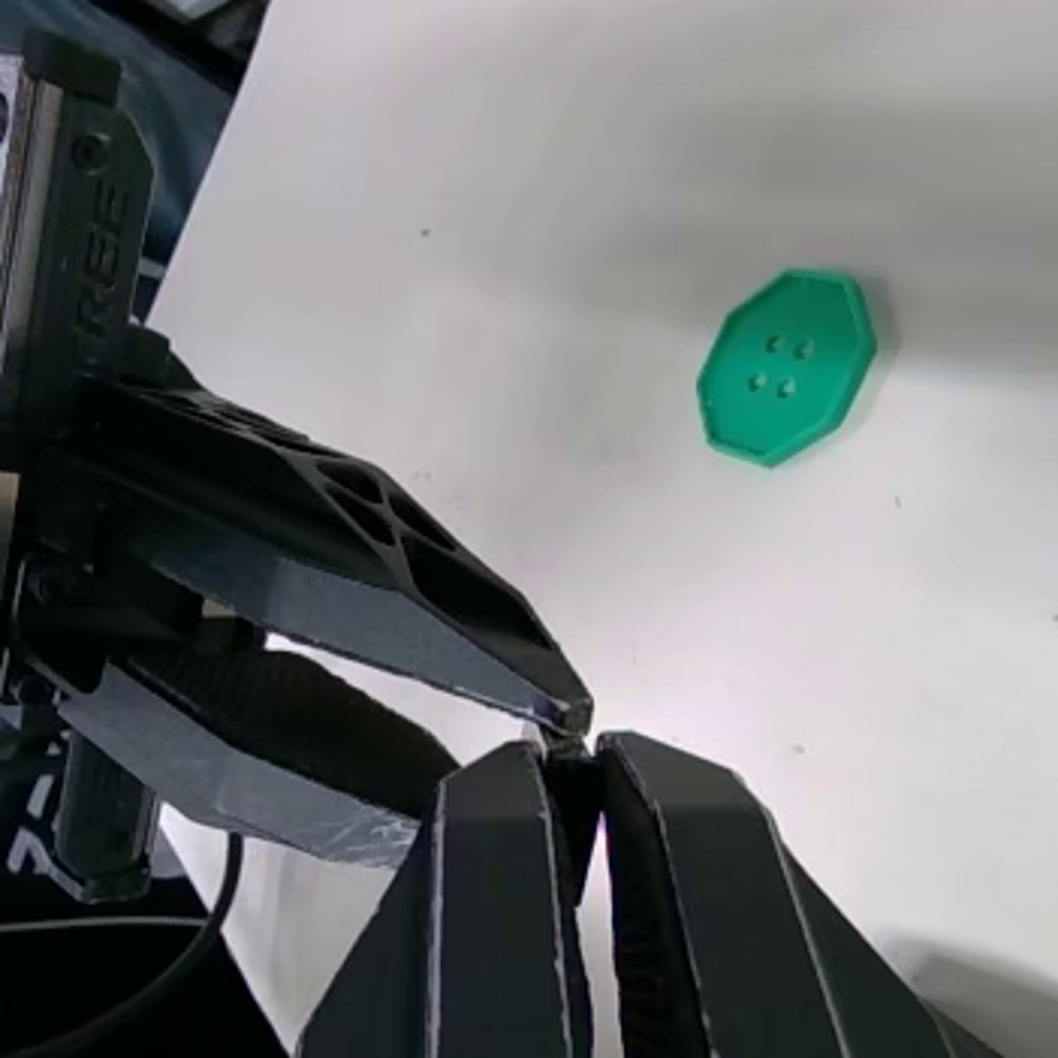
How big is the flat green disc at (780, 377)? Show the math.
Real size ~ 4.4 cm
Opposite edges: (748, 459), (823, 272)
Size in pixels = sqrt((823 - 748)**2 + (459 - 272)**2) = 201 px
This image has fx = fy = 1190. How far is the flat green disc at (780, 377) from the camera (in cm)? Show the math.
Depth = focal length * real size / size in pixels = 1190 * 4.4 / 201 = 26.0 cm
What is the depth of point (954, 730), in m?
0.22
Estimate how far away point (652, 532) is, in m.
0.29
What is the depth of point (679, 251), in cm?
31.1
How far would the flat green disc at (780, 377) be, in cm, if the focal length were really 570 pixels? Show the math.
Depth = focal length * real size / size in pixels = 570 * 4.4 / 201 = 12.5 cm
